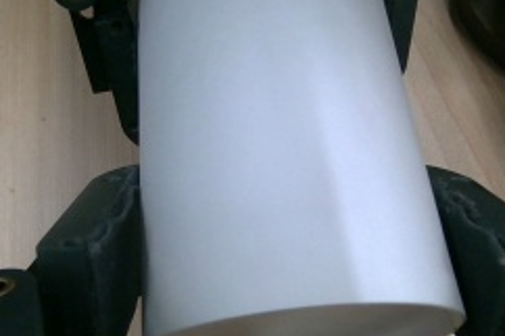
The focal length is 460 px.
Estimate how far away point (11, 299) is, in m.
0.061
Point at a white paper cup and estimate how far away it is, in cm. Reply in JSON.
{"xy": [299, 282], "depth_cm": 6.0}
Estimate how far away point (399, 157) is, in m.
0.073
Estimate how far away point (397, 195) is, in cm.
6.9
